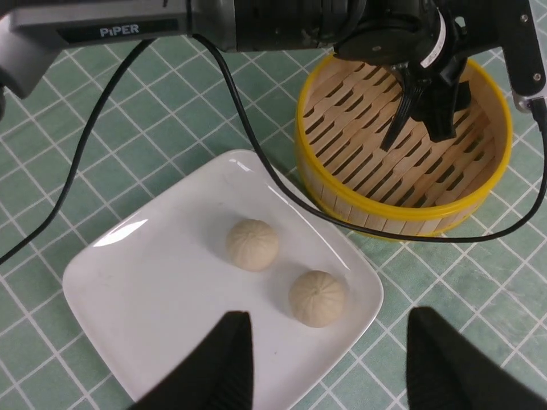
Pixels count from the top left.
estimated depth of the steamer basket seen at column 405, row 214: 48.3 centimetres
farther item, the spot at pixel column 143, row 108 vs the spot at pixel column 297, row 392: The spot at pixel column 143, row 108
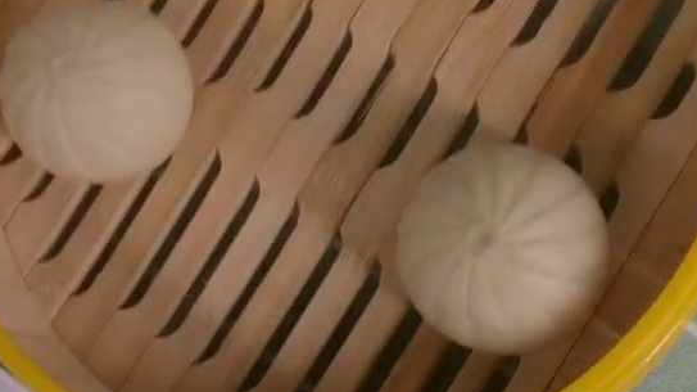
estimated depth of the spot at pixel column 433, row 321: 29.3 centimetres
